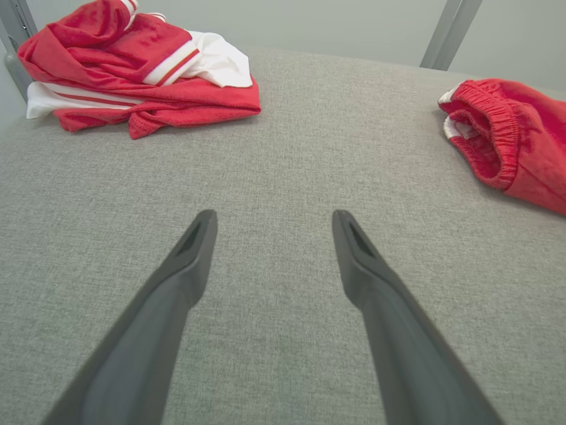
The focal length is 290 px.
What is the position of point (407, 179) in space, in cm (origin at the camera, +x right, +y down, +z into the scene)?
(10.0, -2.7, 23.6)

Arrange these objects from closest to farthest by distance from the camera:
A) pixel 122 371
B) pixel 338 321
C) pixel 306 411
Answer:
pixel 122 371
pixel 306 411
pixel 338 321

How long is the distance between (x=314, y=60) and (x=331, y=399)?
0.383m

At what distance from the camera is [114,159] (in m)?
0.220

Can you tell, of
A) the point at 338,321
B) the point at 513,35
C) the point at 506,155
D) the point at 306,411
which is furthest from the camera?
the point at 513,35

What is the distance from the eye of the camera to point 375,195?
0.222 metres

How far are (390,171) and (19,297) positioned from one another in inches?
10.51

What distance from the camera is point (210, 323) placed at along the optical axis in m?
0.159

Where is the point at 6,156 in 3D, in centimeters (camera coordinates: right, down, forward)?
(-23.6, -4.7, 22.3)

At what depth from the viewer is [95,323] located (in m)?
0.151

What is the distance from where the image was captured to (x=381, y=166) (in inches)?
9.56

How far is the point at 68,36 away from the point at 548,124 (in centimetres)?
40.1

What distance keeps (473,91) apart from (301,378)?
25.5 centimetres

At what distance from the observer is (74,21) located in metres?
0.229

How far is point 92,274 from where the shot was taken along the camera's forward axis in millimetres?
165

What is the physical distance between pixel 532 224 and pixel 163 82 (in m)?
0.314

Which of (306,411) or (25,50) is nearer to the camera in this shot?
(306,411)

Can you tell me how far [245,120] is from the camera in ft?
0.868

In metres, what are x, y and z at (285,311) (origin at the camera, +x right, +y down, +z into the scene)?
(0.001, 0.057, 0.167)

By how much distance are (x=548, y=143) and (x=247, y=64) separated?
26.3cm

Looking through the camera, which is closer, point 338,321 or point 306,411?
point 306,411

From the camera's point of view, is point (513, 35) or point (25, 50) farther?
point (513, 35)

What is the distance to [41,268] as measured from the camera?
0.163 m
